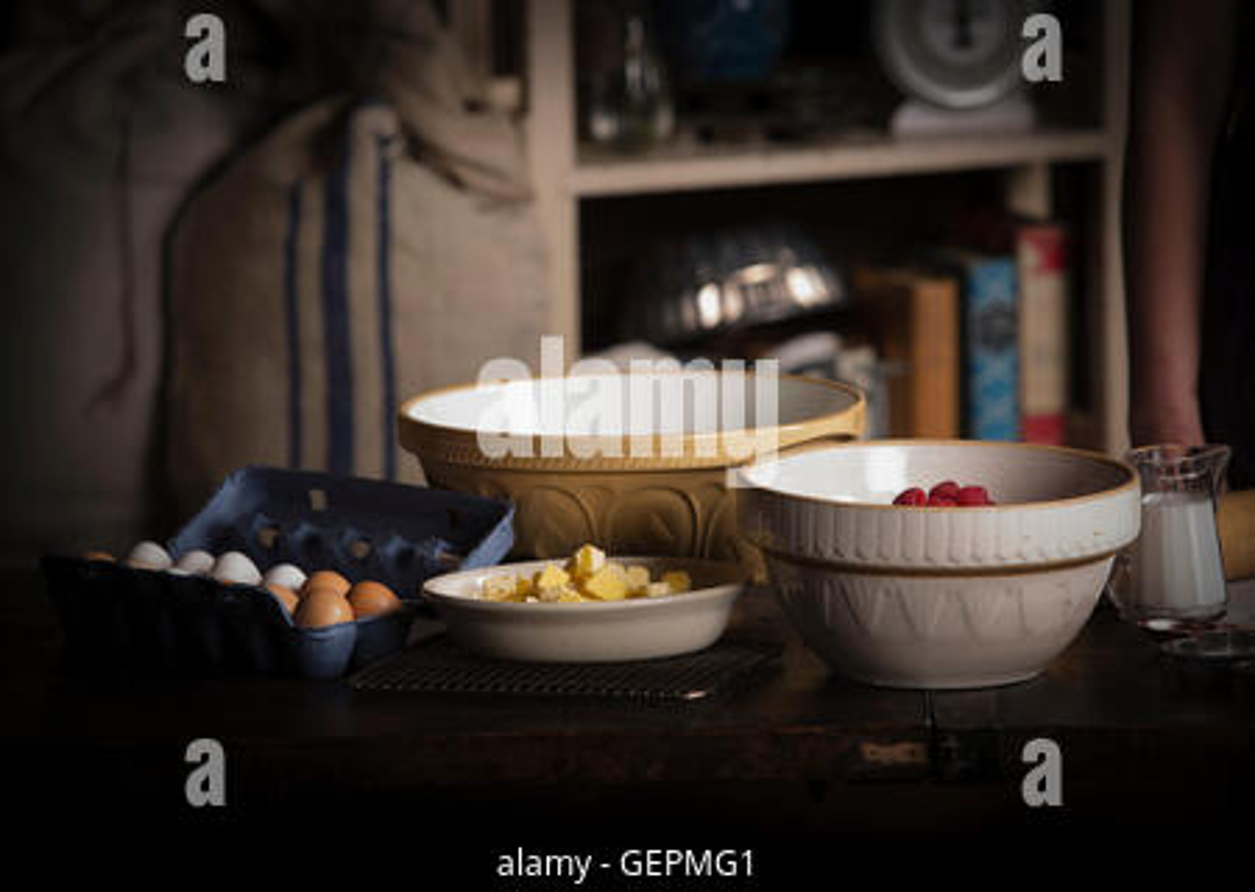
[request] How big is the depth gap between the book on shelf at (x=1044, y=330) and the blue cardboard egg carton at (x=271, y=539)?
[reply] 1.29 m
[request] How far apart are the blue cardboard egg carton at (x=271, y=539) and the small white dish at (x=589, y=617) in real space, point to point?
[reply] 0.28 m
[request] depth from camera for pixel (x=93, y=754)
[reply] 1.43 m
